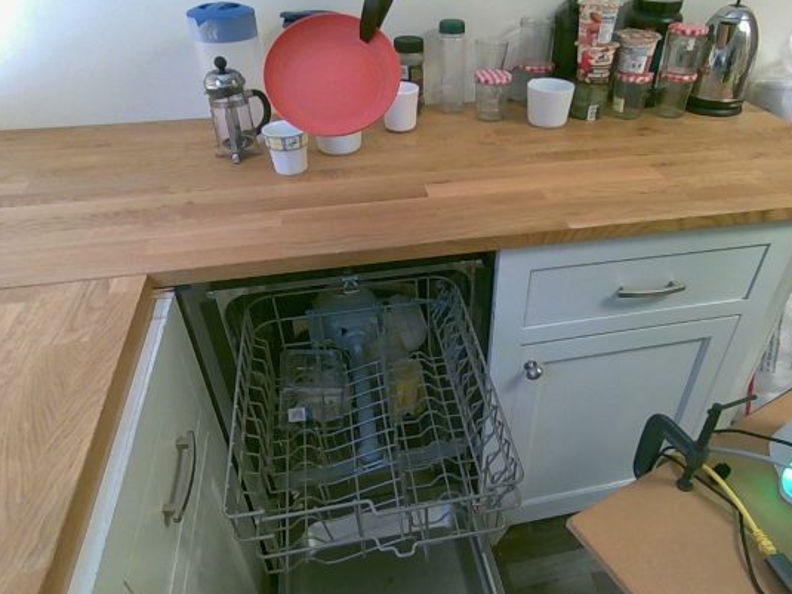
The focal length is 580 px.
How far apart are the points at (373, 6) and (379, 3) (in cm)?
1.2
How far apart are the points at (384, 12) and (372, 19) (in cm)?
2.2
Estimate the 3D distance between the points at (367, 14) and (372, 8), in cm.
1.3
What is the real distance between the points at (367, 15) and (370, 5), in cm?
1.7
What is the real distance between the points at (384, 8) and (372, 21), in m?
0.025
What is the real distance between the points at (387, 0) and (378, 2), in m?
0.019
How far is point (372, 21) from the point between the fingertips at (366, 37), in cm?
3.6
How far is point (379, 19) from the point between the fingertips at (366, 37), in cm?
3.7
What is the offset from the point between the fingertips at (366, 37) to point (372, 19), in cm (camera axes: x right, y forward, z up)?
1.2, -3.4, 0.9
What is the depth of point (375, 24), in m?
0.845
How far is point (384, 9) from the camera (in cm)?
83.8
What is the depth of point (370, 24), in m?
0.846
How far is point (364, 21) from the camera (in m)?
0.848
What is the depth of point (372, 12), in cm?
83.2
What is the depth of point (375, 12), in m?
0.829
